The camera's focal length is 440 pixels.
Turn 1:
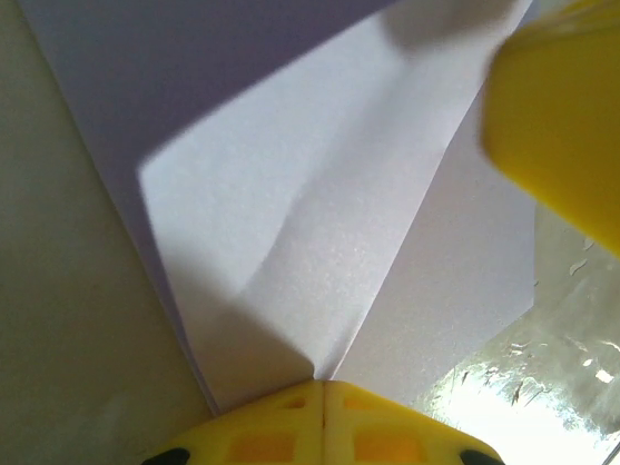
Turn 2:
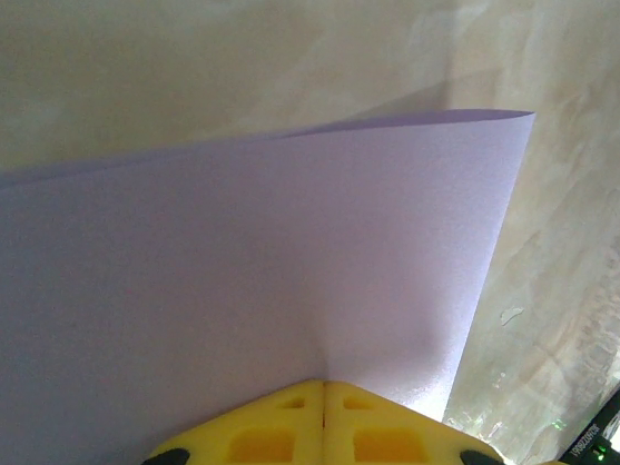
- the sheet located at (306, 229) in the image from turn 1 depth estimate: 8 centimeters.
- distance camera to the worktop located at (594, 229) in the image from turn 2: 17 centimeters.
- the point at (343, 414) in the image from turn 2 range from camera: 7 centimeters.
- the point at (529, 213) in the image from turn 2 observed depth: 13 centimeters.
